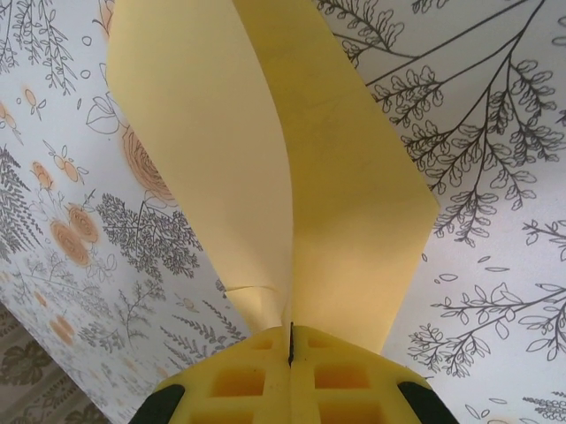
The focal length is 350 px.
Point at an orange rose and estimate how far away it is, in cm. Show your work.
Location: (67, 240)
Edge pixels: (52, 223), (87, 262)
Size in the image = √((87 - 52)² + (262 - 223)²) = 52 px
Real size ≈ 3.8 cm
Depth = focal length × real size / size in the image = 350 × 3.8 / 52 = 25.6 cm
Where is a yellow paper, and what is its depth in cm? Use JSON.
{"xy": [193, 96], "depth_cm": 12.2}
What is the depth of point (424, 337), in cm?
12.6
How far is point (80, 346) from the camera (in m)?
0.388
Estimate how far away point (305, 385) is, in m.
0.062
